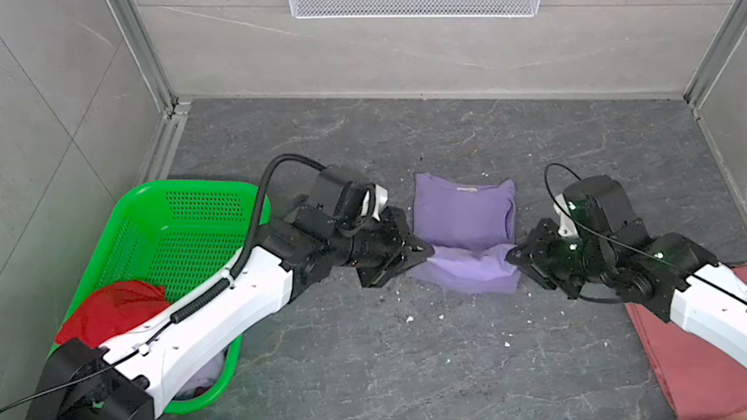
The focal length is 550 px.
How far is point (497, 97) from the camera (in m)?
1.240
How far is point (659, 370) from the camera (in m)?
0.823
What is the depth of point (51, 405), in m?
0.425
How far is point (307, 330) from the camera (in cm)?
90.4
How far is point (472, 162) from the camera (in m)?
1.120
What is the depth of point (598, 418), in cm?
81.8
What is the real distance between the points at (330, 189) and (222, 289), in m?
0.165
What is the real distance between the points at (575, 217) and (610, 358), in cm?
35.9
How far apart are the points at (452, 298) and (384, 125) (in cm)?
41.0
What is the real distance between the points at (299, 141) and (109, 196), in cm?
37.0
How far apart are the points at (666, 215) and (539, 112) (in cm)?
32.8
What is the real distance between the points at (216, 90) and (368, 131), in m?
0.372
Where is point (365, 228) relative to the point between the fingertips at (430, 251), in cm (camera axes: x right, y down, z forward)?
-8.6, -4.7, -8.7
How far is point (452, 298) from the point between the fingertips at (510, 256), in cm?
17.2
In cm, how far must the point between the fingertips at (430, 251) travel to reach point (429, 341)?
18.8
